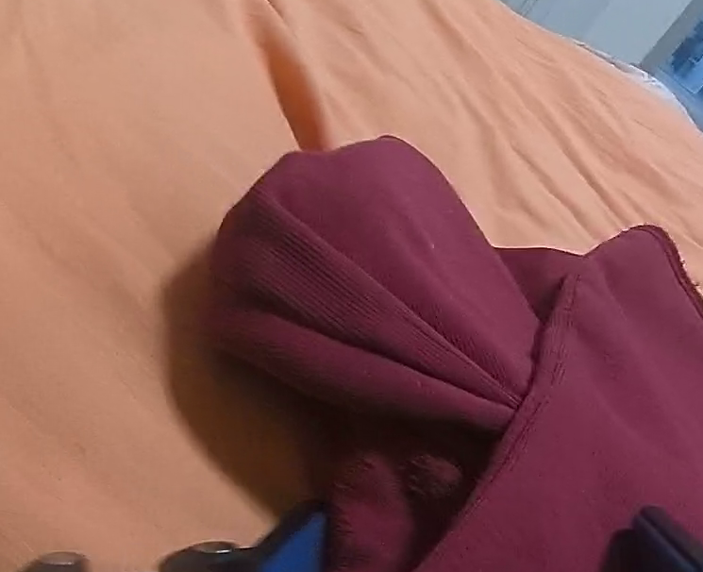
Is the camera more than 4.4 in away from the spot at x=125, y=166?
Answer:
Yes
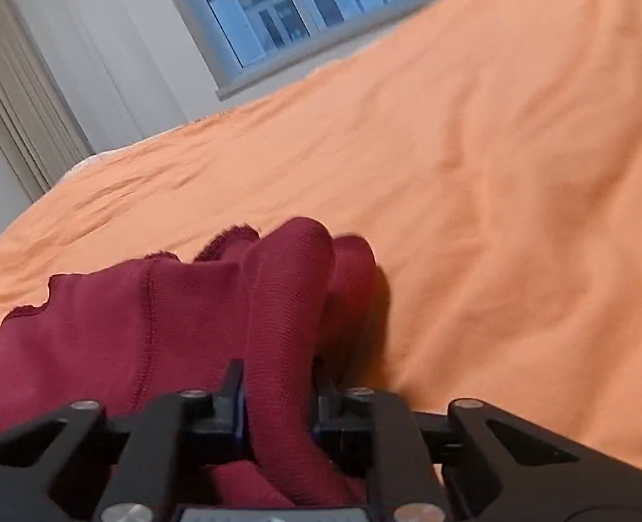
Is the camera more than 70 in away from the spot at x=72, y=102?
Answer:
Yes
